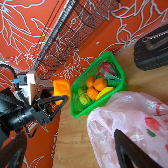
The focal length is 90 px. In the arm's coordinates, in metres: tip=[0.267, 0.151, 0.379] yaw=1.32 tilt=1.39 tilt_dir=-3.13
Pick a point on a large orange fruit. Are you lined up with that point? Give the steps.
Large orange fruit: pixel (61, 87)
Going straight down, the gripper lands at: (167, 157)
Gap right in the picture ≈ -0.093 m
Gap up in the picture ≈ 0.148 m
Picture right, in the arm's axes = (cos(yaw), sin(yaw)) = (cos(1.32), sin(1.32)) = (0.248, 0.969)
Picture up, in the arm's axes = (-sin(yaw), cos(yaw)) = (-0.969, 0.248)
Move = gap right × picture right + gap up × picture up = -0.093 × (0.248, 0.969) + 0.148 × (-0.969, 0.248) = (-0.166, -0.053) m
New position = tip + move = (0.267, 0.151) + (-0.166, -0.053) = (0.101, 0.098) m
Distance to move = √((-0.166)² + (-0.053)²) = 0.174 m
Lined up (within 0.02 m)? 0.174 ≥ 0.02, so no
